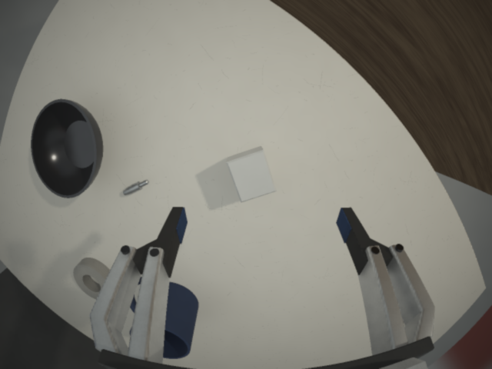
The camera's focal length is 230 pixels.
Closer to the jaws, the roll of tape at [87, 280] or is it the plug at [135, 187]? The plug.
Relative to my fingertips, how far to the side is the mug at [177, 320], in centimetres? 8.6 cm to the left.
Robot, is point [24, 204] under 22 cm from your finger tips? No.
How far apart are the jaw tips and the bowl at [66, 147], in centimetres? ~24.5 cm.
